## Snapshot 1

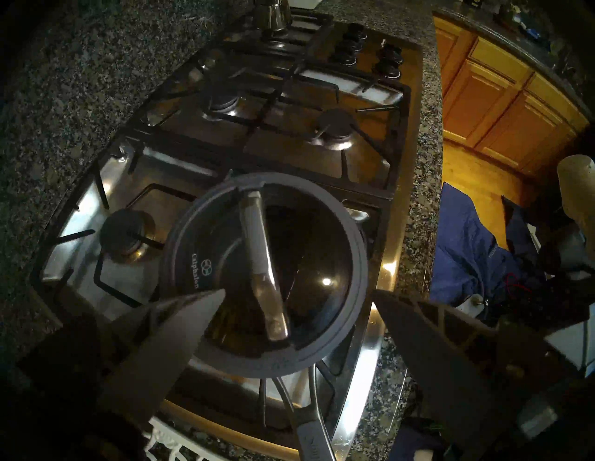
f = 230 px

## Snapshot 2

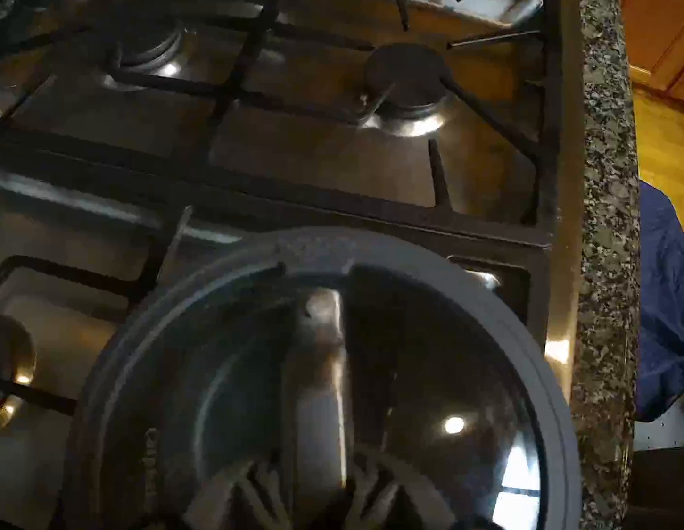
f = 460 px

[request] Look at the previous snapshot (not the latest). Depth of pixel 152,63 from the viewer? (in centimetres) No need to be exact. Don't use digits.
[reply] forty-one centimetres
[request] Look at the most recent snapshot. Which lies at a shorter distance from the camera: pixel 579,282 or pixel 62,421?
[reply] pixel 62,421
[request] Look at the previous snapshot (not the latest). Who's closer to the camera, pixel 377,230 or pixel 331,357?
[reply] pixel 331,357
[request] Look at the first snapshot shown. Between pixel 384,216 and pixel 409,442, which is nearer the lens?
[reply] pixel 384,216
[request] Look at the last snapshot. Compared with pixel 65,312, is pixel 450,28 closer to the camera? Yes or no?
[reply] no
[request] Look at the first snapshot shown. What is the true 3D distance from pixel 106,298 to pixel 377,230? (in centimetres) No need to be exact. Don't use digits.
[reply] thirty-six centimetres
